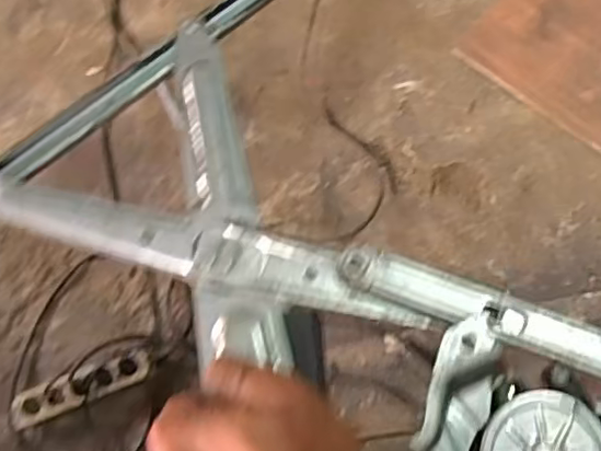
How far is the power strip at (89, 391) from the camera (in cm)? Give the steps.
Edges: (9, 414), (153, 356)
Physical size ≈ 27.3 cm
Size in pixels = sqrt((153 - 9)^2 + (414 - 356)^2) = 155 px
Focal length ≈ 640 px
Depth = focal length * physical size / size in pixels = 640 * 27.3 / 155 = 112.7 cm
